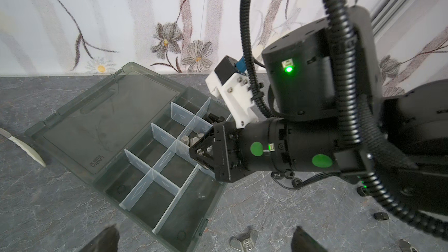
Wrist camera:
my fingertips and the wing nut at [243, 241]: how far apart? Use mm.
266 mm
